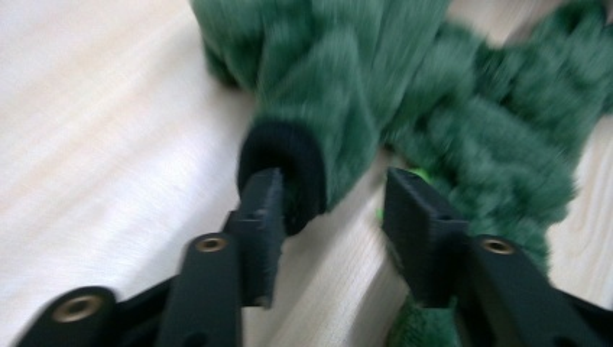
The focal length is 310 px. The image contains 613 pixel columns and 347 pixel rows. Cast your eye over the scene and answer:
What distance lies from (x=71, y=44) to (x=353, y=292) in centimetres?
18.1

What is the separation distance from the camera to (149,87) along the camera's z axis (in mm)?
153

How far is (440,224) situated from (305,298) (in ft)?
0.249

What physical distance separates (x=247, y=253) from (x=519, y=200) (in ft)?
0.392

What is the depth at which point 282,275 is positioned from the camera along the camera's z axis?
0.428 ft

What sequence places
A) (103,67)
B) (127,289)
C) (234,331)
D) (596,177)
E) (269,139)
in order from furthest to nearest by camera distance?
(596,177)
(103,67)
(127,289)
(269,139)
(234,331)

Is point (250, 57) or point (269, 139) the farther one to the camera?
point (250, 57)

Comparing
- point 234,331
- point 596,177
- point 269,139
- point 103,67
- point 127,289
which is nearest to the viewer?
point 234,331

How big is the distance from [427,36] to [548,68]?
7.4cm

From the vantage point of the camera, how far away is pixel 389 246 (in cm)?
14.2

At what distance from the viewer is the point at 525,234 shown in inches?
4.97

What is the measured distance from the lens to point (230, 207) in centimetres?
13.7

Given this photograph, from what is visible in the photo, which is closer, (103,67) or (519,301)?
(519,301)

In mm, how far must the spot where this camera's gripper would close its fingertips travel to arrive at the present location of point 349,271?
42

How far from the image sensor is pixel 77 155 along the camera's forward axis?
13.5 centimetres

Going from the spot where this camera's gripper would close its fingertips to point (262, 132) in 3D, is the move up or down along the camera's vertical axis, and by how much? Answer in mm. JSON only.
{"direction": "up", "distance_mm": 20}

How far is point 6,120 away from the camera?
0.137 meters

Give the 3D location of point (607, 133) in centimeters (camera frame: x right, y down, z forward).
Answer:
(18.1, -2.4, 18.7)

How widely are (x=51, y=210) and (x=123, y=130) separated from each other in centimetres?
4.3

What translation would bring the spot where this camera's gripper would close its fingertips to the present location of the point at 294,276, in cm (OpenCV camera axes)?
(-1.5, 3.6, 1.8)

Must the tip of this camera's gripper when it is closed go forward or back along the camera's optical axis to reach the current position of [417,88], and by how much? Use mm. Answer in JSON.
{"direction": "forward", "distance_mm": 26}

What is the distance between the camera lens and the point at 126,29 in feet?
0.536

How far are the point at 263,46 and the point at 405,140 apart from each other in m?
0.078

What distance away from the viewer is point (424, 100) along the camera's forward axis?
143mm

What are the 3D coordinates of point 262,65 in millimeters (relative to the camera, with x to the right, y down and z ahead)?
(-17, -41, 119)

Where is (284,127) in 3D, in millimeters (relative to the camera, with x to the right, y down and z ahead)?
(-7, -14, 93)

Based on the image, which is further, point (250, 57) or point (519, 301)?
point (250, 57)
